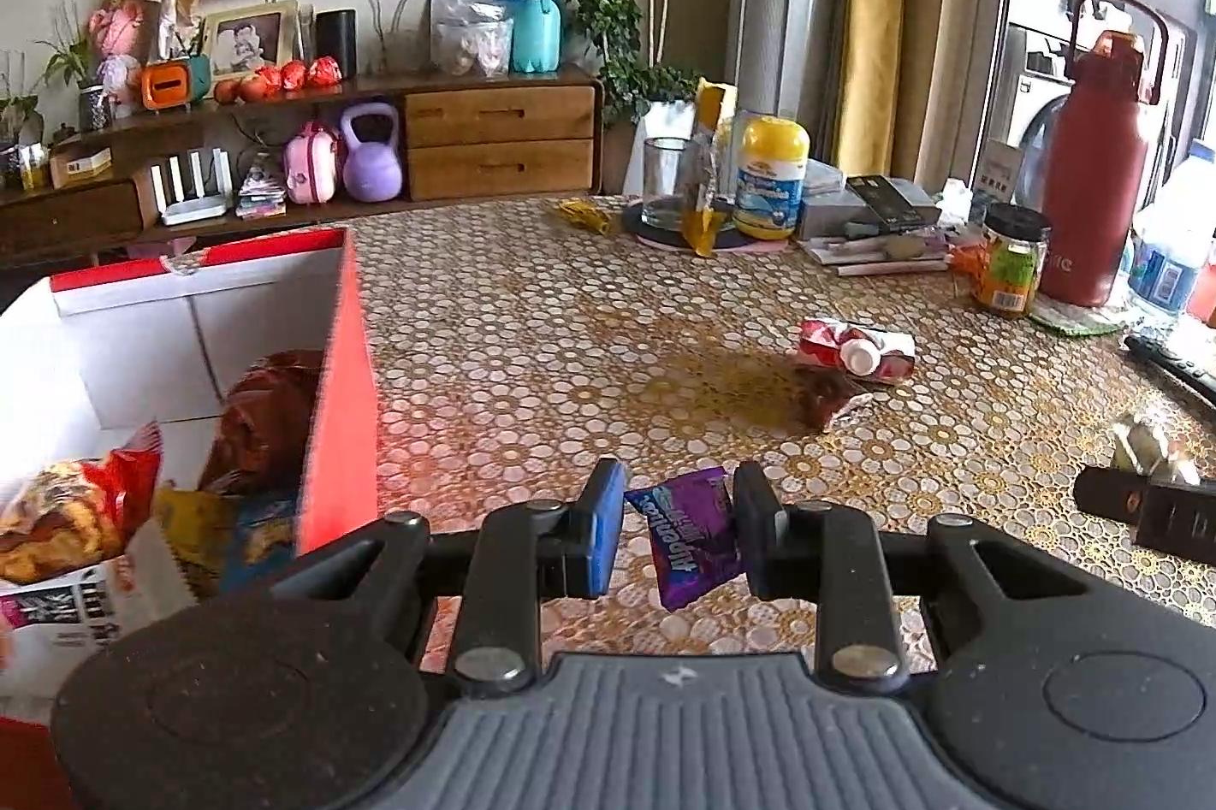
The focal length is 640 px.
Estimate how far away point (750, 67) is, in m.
1.636
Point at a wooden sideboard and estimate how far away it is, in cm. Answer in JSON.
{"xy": [477, 136], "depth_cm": 150.8}
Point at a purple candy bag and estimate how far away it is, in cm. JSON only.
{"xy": [686, 510], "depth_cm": 13.5}
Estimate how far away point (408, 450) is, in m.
0.307
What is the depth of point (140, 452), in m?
0.196
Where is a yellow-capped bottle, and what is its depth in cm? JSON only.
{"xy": [772, 162], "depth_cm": 54.7}
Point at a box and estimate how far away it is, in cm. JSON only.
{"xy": [135, 333], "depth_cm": 25.8}
